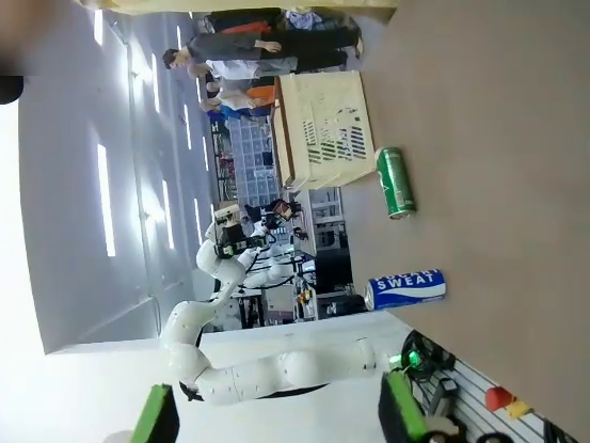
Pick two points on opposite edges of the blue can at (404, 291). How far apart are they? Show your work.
Real size ≈ 4.6 cm
Edge pixels: (402, 274), (407, 304)
Size in the image = √((407 - 402)² + (304 - 274)²) = 30 px
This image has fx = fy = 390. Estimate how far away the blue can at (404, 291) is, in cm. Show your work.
Distance from the camera = focal length · real size / size in the image = 390 · 4.6 / 30 = 59.8 cm
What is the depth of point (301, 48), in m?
2.981
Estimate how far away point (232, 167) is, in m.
5.520
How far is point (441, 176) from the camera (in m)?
0.513
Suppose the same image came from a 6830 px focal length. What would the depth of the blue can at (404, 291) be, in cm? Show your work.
Distance from the camera = focal length · real size / size in the image = 6830 · 4.6 / 30 = 1047.3 cm
